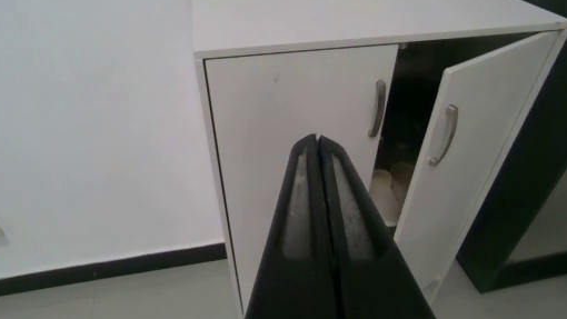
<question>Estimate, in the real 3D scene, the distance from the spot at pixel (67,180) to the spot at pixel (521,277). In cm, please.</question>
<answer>116 cm</answer>
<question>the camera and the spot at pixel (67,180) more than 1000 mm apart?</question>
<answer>No</answer>
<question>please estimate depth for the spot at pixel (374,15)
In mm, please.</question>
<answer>489 mm</answer>
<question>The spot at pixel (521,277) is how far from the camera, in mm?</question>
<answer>968 mm</answer>
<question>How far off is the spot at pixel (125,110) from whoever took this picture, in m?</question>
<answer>0.72 m</answer>
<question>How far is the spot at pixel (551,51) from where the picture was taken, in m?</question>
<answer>0.50 m</answer>
